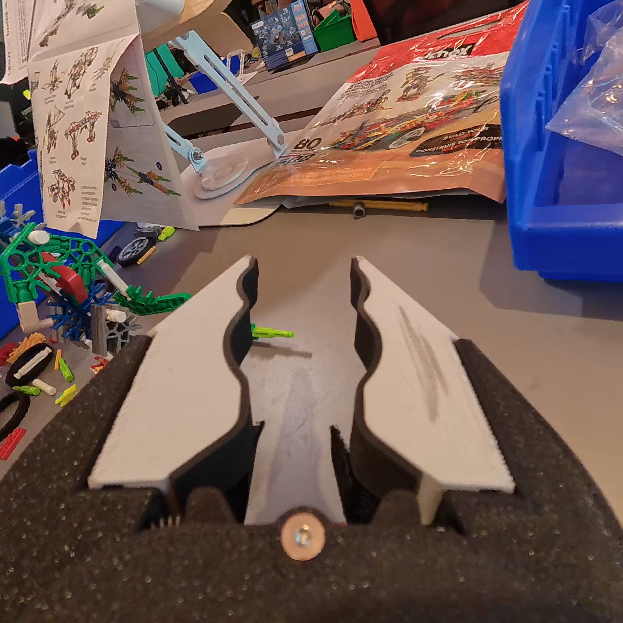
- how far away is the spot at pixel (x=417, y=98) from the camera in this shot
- The camera is 355 mm from the spot at pixel (x=417, y=98).
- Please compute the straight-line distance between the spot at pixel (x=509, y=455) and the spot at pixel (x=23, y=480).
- They're about 84 mm apart.
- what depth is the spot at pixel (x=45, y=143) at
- It's roughly 302 mm from the lens.
